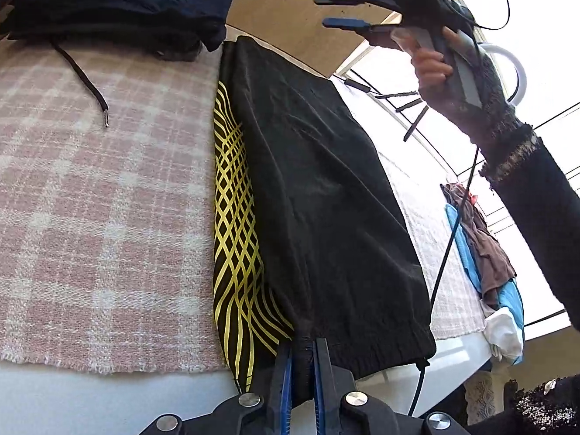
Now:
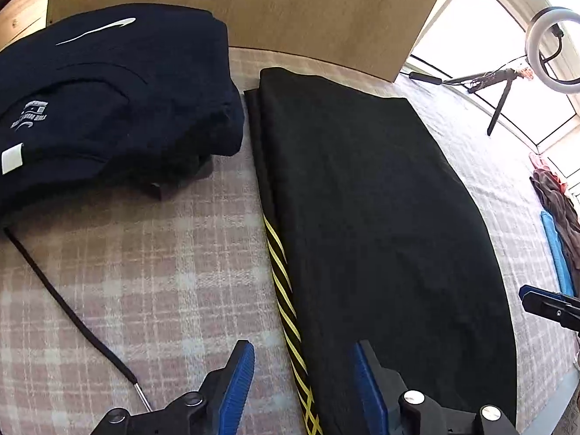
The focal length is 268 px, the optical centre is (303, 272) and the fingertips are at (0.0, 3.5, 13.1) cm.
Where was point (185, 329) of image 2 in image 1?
[140, 128]
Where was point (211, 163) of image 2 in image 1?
[197, 53]
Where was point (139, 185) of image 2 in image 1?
[151, 50]
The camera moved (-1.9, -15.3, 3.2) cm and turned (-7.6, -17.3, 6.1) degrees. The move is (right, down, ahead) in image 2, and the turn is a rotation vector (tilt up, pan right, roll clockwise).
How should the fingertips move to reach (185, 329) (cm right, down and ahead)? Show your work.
Same point in image 1: (140, 128)
Lens distortion: too large to triangulate
Estimated depth ~ 14.1 cm
Right of the camera ~ -6.8 cm
Down from the camera ~ 3.3 cm
Offset = (right, down, depth) - fingertips = (-6.8, 3.3, 14.1) - (0.0, 3.5, 13.1) = (-6.8, -0.2, 1.0) cm
Would the fingertips close on that exact spot? no
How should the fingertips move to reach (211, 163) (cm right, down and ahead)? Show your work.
Same point in image 1: (197, 53)
Lens distortion: too large to triangulate
Estimated depth ~ 18.1 cm
Right of the camera ~ -6.9 cm
Down from the camera ~ -8.2 cm
Offset = (right, down, depth) - fingertips = (-6.9, -8.2, 18.1) - (0.0, 3.5, 13.1) = (-6.9, -11.7, 5.0) cm
Would the fingertips close on that exact spot? no
